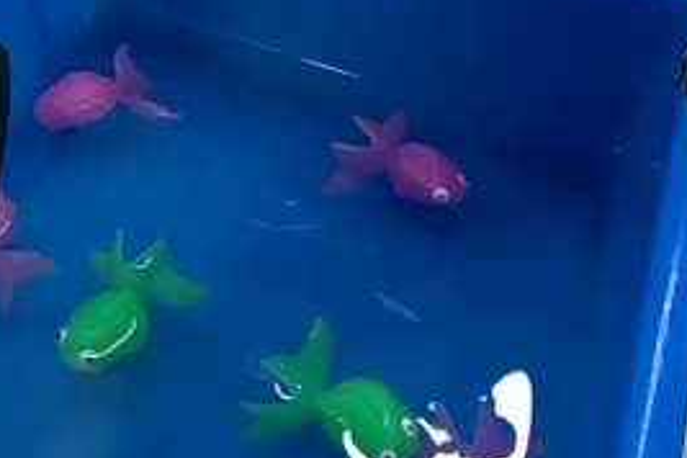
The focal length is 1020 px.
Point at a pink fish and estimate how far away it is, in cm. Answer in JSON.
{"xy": [423, 173], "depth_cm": 28.5}
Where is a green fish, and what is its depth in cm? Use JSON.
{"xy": [109, 328], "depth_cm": 24.4}
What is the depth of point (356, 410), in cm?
23.6
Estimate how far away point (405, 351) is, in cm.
25.3
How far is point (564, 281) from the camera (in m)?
0.271
